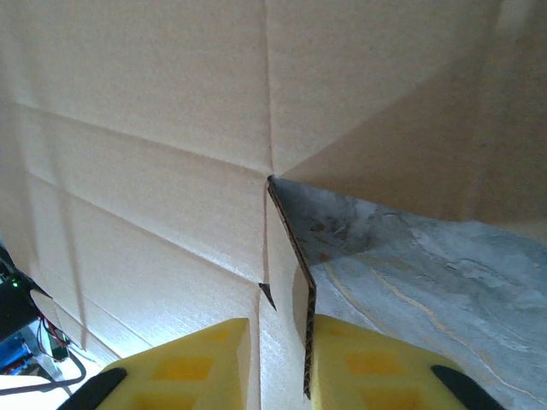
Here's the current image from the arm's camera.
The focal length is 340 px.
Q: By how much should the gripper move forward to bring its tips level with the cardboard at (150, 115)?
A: Roughly 6.6 centimeters ahead of the tips.
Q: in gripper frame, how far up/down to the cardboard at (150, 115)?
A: Go 4.8 centimeters up.
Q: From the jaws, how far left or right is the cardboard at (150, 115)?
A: Just about 5.0 centimeters left.
